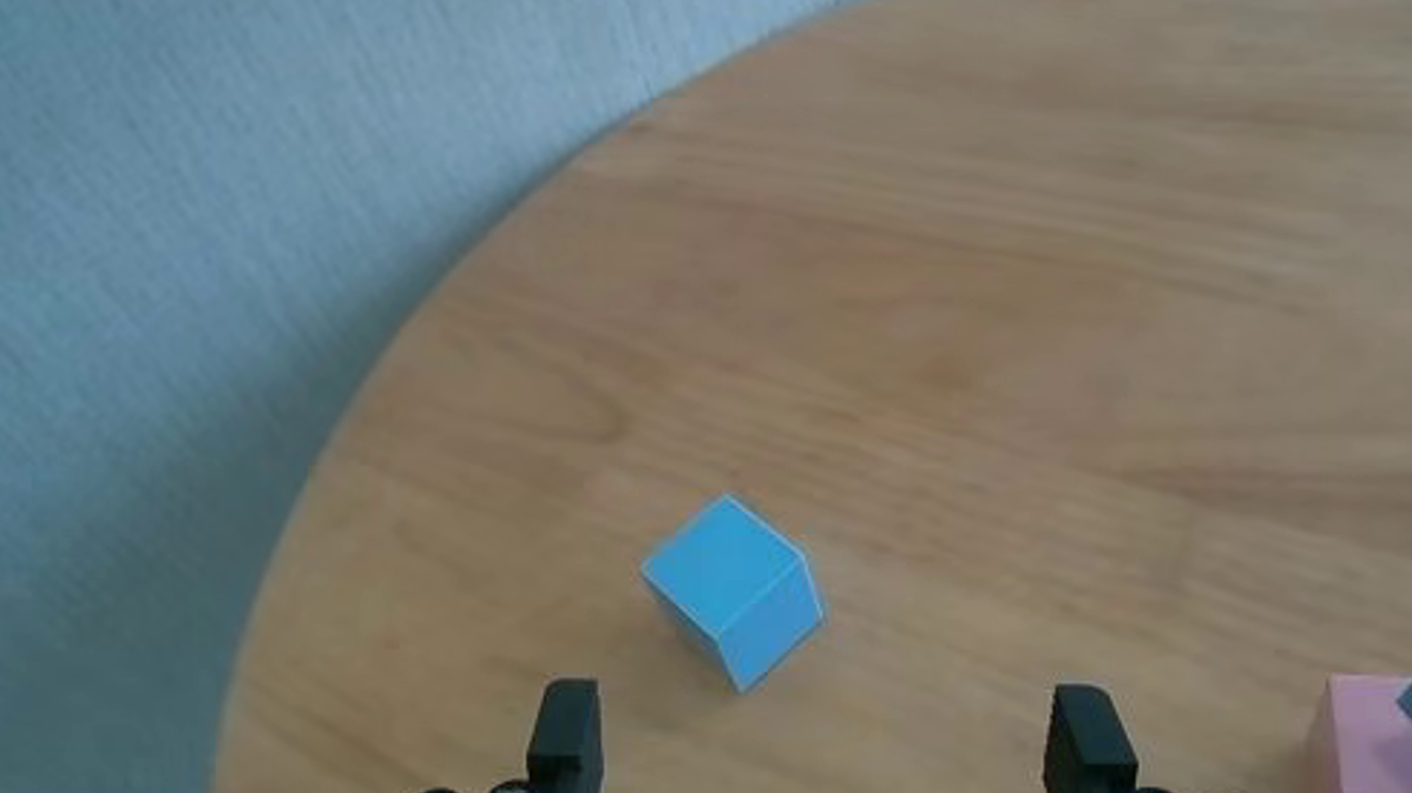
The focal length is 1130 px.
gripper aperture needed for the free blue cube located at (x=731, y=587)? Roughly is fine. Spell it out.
forty-two millimetres
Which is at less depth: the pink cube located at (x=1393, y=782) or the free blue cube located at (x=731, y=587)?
the pink cube
